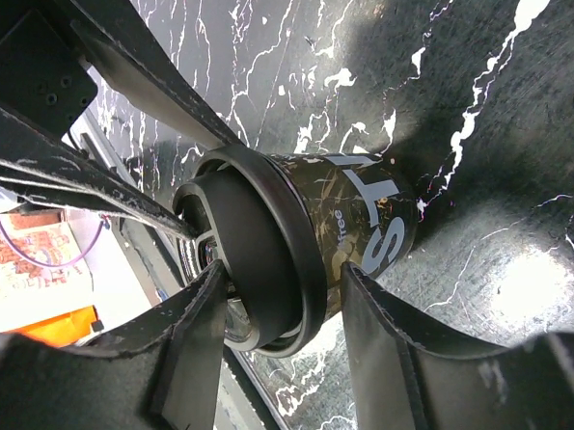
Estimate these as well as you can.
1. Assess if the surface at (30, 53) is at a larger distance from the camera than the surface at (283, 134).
No.
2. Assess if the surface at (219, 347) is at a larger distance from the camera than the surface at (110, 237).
No.
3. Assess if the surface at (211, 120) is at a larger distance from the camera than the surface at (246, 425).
No.
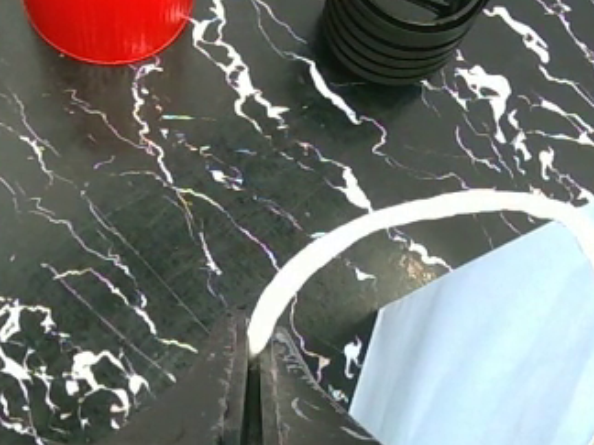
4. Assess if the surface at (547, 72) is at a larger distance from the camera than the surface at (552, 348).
Yes.
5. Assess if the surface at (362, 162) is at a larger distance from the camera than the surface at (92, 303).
Yes.
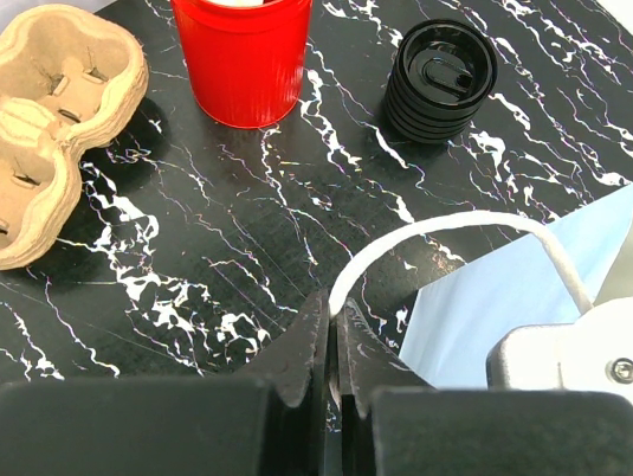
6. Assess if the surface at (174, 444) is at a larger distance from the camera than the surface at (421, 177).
No.
